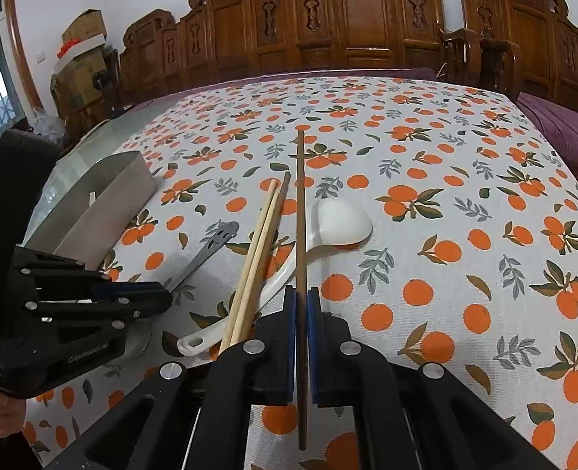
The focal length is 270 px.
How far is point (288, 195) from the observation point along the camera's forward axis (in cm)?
24.9

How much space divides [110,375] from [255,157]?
0.28m

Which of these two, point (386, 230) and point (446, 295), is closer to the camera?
point (446, 295)

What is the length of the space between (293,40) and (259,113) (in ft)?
3.05

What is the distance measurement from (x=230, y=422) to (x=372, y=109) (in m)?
0.42

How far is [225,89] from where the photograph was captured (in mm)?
624

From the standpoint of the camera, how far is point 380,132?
0.31 m

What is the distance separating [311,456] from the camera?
4.02 inches

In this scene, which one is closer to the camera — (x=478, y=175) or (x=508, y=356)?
(x=508, y=356)

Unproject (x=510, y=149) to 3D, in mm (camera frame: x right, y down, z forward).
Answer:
(288, -111, 244)

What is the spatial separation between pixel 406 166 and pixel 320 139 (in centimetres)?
11.7

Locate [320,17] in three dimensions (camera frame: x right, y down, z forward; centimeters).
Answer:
(13.2, -99.8, 90.9)

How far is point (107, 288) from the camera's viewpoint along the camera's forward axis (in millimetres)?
144

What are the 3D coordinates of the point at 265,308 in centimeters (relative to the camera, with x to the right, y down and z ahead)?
(-1.6, 4.9, 17.2)

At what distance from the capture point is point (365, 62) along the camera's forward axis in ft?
3.15

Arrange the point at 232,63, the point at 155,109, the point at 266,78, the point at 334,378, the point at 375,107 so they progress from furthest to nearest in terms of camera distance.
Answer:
the point at 232,63 > the point at 266,78 > the point at 155,109 > the point at 375,107 > the point at 334,378

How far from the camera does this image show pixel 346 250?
0.629 feet

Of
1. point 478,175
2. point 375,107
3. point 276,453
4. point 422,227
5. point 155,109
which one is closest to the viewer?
point 276,453

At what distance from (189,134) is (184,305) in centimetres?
35.3

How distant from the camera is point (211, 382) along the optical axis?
6.4cm

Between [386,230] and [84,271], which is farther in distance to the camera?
[386,230]

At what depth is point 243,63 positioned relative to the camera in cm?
116.4

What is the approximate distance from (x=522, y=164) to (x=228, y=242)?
34.6 cm
